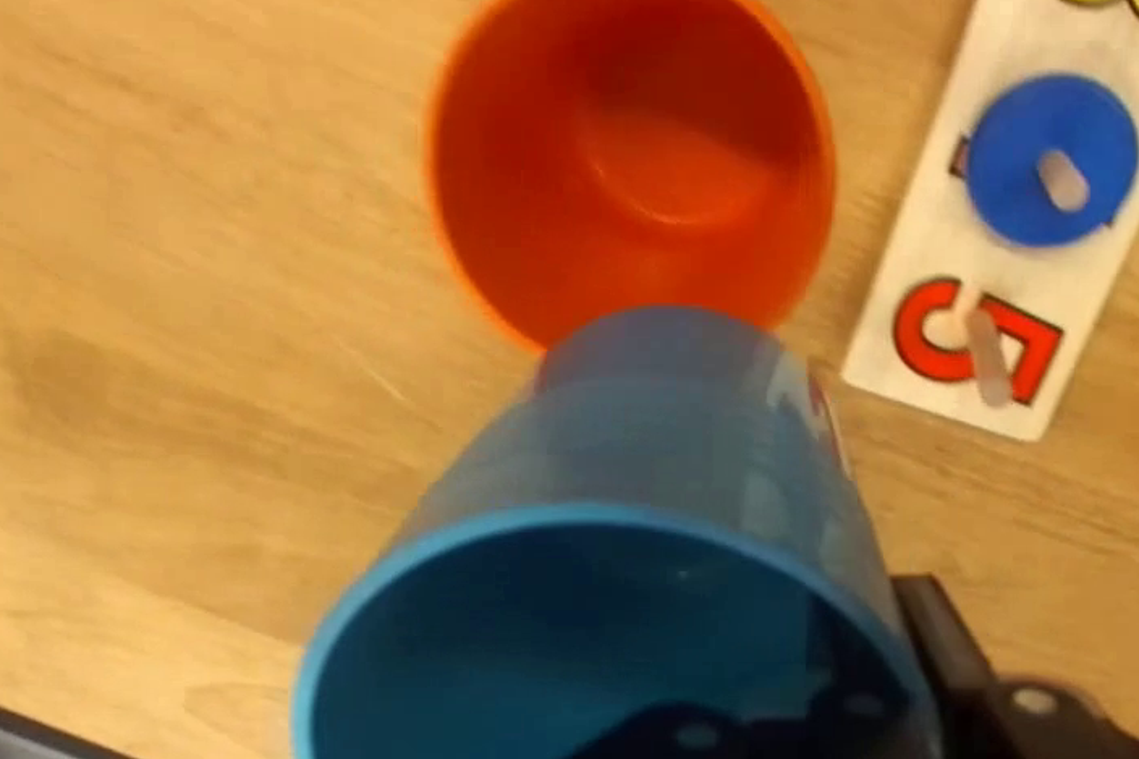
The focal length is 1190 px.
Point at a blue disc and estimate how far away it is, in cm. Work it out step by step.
Pixel: (1060, 112)
Edge pixels: (1011, 88), (1091, 230)
Size in pixels = √((1091 - 1011)² + (230 - 88)²) = 163 px
True size ≈ 3.7 cm
Depth = focal length × true size / size in pixels = 1190 × 3.7 / 163 = 27.0 cm
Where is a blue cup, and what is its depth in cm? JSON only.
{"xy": [457, 670], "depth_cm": 17.5}
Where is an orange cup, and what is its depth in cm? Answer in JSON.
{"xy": [630, 152], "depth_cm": 29.9}
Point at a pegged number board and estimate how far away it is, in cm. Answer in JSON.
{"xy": [1104, 12], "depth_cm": 26.5}
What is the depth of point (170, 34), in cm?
30.7
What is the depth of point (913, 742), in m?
0.121
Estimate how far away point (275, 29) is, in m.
0.302
